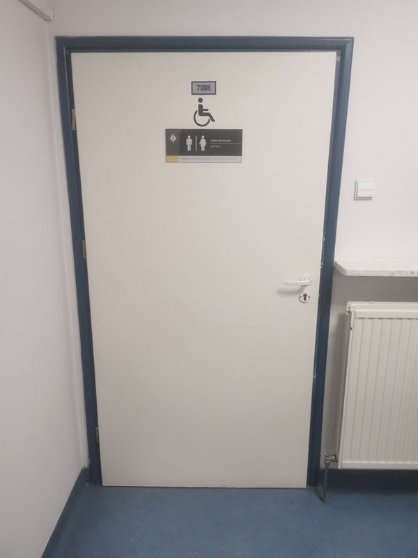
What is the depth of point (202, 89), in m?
1.744
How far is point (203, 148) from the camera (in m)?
1.800
